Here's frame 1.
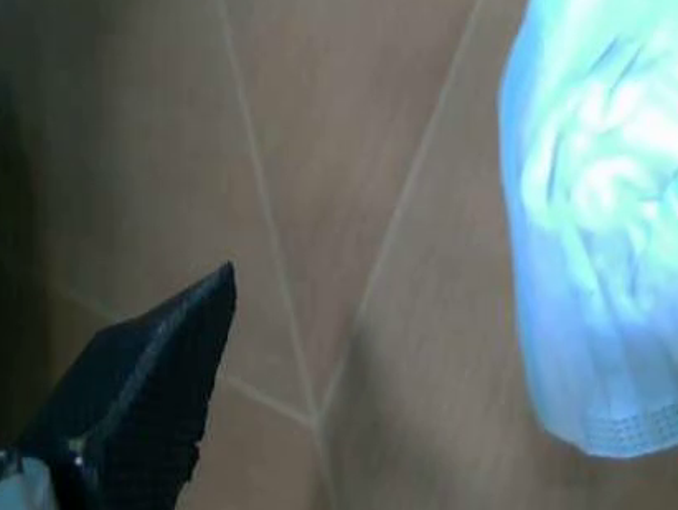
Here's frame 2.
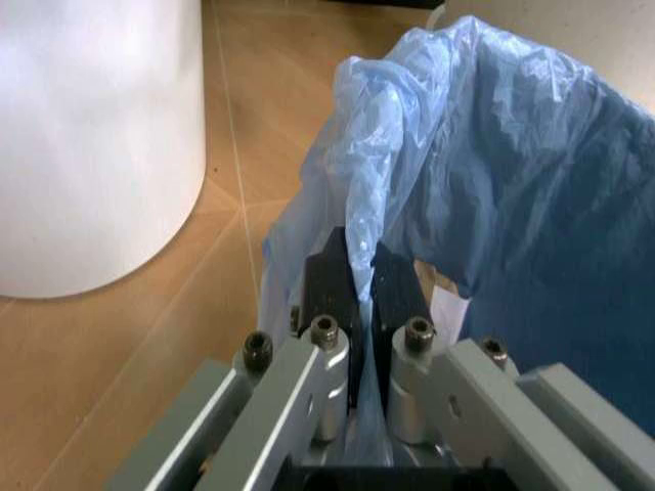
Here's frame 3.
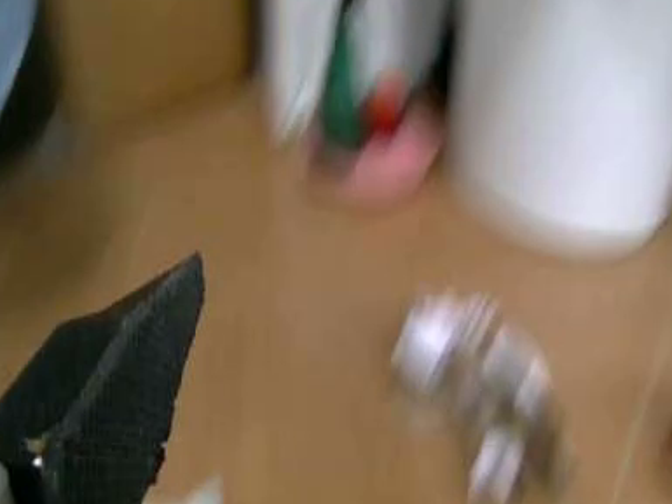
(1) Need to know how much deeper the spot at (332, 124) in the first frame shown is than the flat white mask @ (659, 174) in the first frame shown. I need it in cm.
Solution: 7.7 centimetres
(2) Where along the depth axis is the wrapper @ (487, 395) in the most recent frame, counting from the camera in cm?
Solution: 50.9 centimetres
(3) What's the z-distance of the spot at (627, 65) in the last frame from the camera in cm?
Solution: 64.8 centimetres
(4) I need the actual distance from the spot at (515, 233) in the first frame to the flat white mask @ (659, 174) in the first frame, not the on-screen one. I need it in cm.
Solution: 4.8 centimetres
